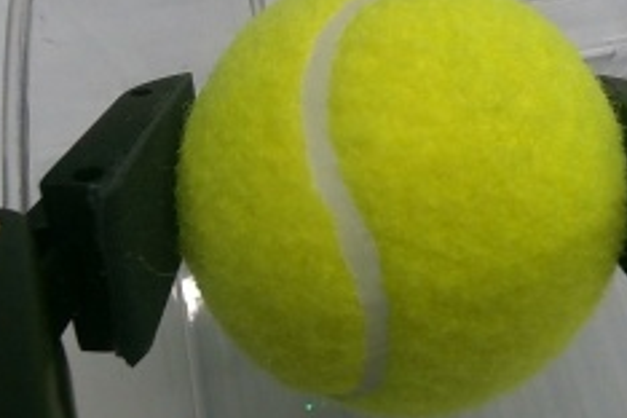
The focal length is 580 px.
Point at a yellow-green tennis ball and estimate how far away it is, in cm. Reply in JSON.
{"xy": [403, 194], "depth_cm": 7.1}
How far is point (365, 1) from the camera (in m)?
0.081
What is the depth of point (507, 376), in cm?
8.1
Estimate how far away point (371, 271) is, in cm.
7.3
